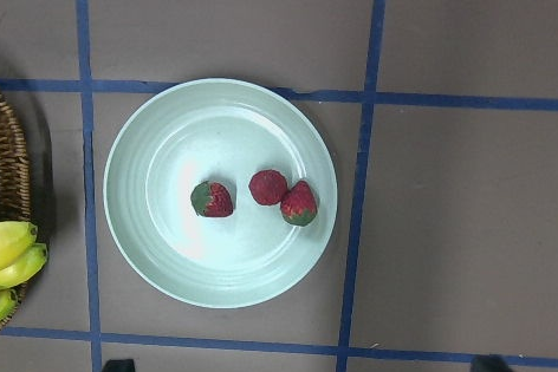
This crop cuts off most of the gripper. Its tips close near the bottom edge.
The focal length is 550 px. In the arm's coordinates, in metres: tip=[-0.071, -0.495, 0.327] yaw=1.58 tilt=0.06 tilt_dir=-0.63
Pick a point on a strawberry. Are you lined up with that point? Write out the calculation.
Strawberry: at (209, 197)
Going straight down, the gripper lands at: (298, 187)
Offset right in the picture ≈ -0.072 m
Offset up in the picture ≈ -0.005 m
Picture right, in the arm's axes = (cos(yaw), sin(yaw)) = (cos(1.58), sin(1.58)) = (-0.009, 1.000)
Picture up, in the arm's axes = (-sin(yaw), cos(yaw)) = (-1.000, -0.009)
Move = offset right · picture right + offset up · picture up = -0.072 · (-0.009, 1.000) + (-0.005) · (-1.000, -0.009) = (0.006, -0.072) m
New position = tip + move = (-0.071, -0.495) + (0.006, -0.072) = (-0.065, -0.567) m
Length of the move = √(0.006² + (-0.072)²) = 0.072 m
Lined up (within 0.02 m)? 0.072 ≥ 0.02, so no
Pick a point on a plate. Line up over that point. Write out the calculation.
Plate: at (222, 130)
Going straight down, the gripper lands at: (298, 187)
Offset right in the picture ≈ -0.063 m
Offset up in the picture ≈ 0.047 m
Picture right, in the arm's axes = (cos(yaw), sin(yaw)) = (cos(1.58), sin(1.58)) = (-0.009, 1.000)
Picture up, in the arm's axes = (-sin(yaw), cos(yaw)) = (-1.000, -0.009)
Move = offset right · picture right + offset up · picture up = -0.063 · (-0.009, 1.000) + 0.047 · (-1.000, -0.009) = (-0.046, -0.063) m
New position = tip + move = (-0.071, -0.495) + (-0.046, -0.063) = (-0.117, -0.558) m
Length of the move = √((-0.046)² + (-0.063)²) = 0.078 m
Lined up before moving (within 0.02 m)? 0.078 ≥ 0.02, so no
